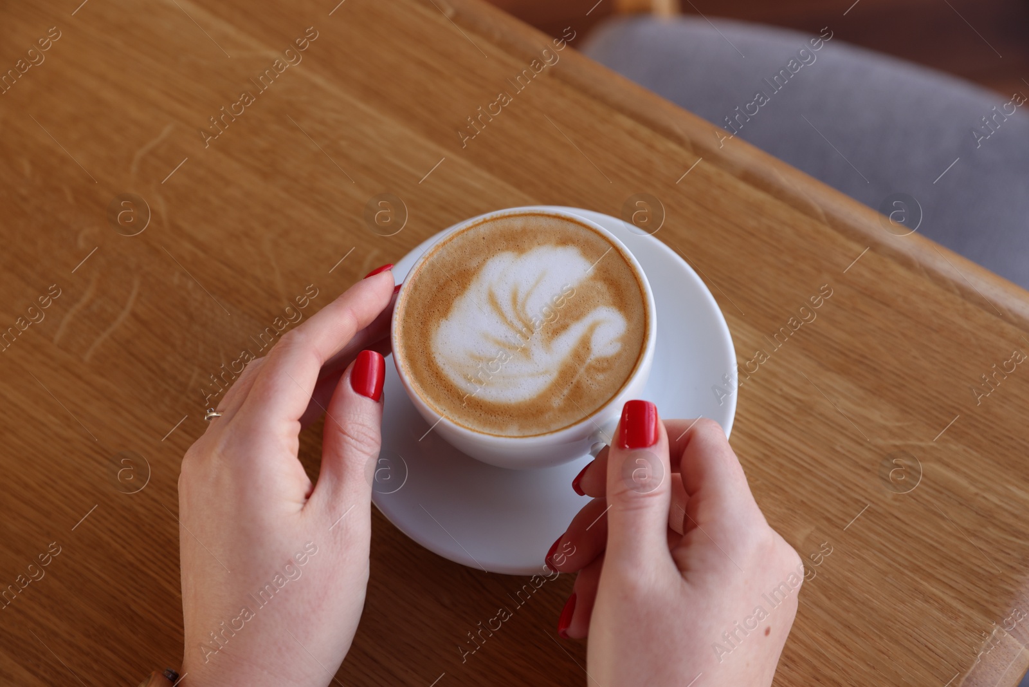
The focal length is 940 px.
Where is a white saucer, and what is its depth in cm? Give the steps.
Pixel: (545, 496)
Endpoints: (406, 532), (715, 307)
Span in pixels = √((715 − 406)² + (532 − 307)²) = 382 px
True span ≈ 15.1 cm
Depth = focal length × true span / span in pixels = 940 × 15.1 / 382 = 37.2 cm
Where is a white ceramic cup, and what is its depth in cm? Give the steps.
Pixel: (555, 439)
Endpoints: (509, 468), (584, 218)
Span in pixels = √((584 − 509)² + (468 − 218)²) = 261 px
True span ≈ 9.6 cm
Depth = focal length × true span / span in pixels = 940 × 9.6 / 261 = 34.6 cm
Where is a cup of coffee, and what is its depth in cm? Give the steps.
Pixel: (525, 335)
Endpoints: (418, 409), (636, 261)
Span in pixels = √((636 − 418)² + (409 − 261)²) = 263 px
True span ≈ 10.1 cm
Depth = focal length × true span / span in pixels = 940 × 10.1 / 263 = 36.1 cm
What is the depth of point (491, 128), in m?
0.436
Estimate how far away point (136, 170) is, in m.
0.447
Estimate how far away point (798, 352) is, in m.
0.394
